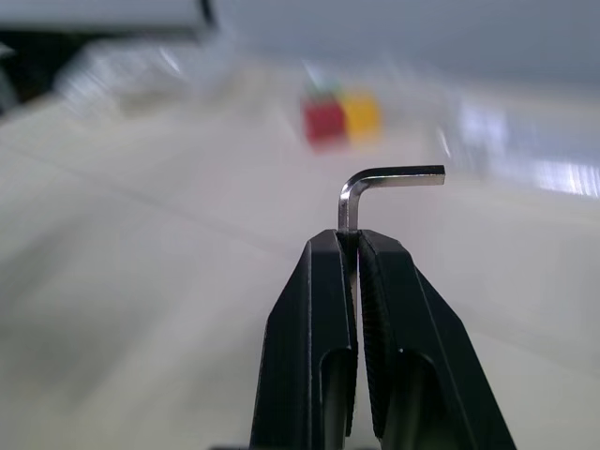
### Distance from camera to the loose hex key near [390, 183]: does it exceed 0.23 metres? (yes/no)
No.

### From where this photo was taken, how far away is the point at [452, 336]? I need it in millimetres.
63 millimetres.

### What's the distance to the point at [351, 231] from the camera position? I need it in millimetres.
92 millimetres.

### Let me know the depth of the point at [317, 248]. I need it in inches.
3.1 inches.

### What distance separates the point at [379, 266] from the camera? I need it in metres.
0.073 metres.

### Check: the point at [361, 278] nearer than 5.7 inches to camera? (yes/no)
Yes.

